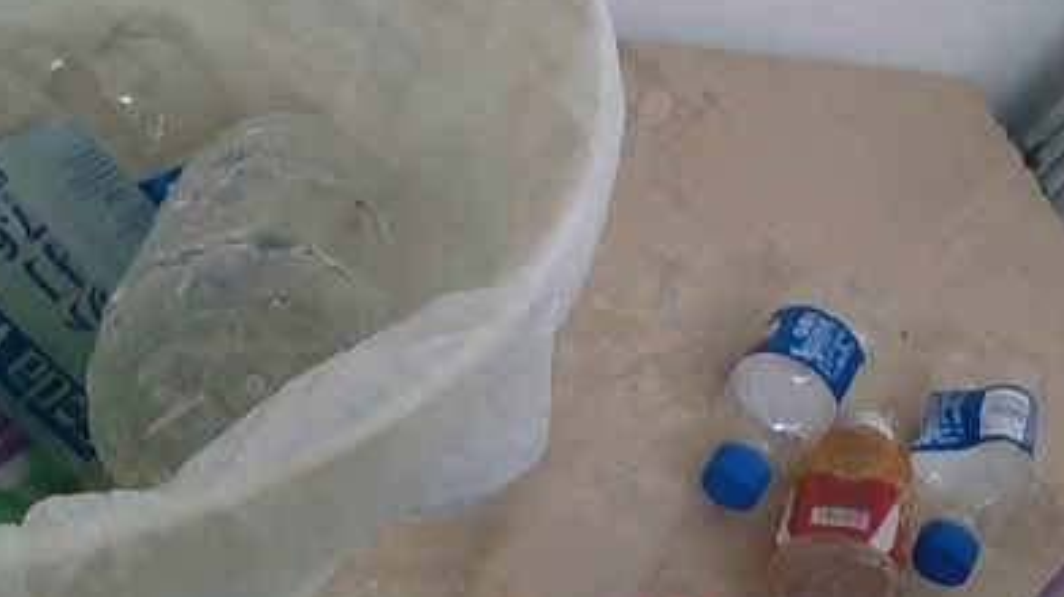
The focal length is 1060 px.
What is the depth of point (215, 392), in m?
0.201
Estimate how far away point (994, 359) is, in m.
0.620
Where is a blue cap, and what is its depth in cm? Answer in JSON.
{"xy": [736, 476], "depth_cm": 50.8}
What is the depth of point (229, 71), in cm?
34.4
